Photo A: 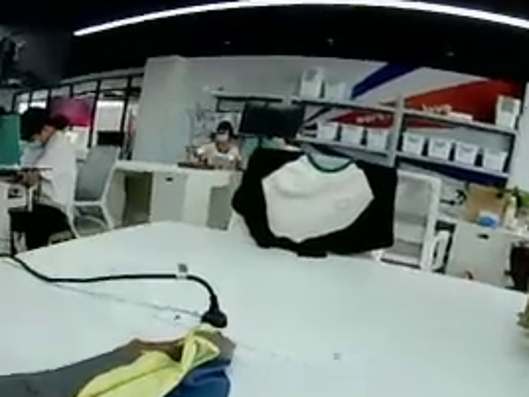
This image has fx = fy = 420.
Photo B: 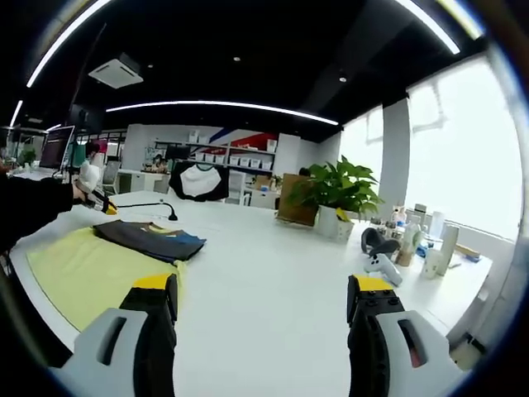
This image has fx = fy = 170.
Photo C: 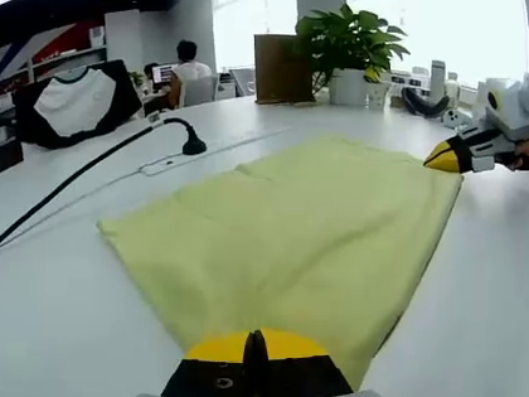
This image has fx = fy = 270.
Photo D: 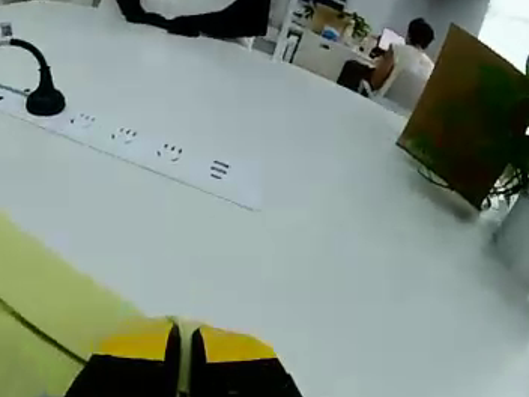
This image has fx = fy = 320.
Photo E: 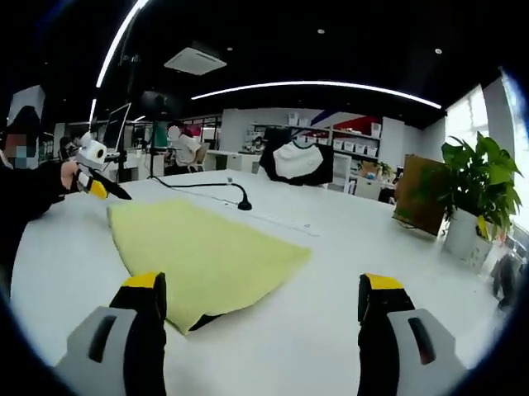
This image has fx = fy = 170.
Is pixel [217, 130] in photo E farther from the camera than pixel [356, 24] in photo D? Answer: Yes.
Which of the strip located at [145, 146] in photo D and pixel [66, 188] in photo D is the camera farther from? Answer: The strip located at [145, 146] in photo D.
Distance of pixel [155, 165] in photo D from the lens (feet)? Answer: Around 0.8 feet.
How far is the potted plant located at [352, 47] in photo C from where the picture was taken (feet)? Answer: Around 2.4 feet.
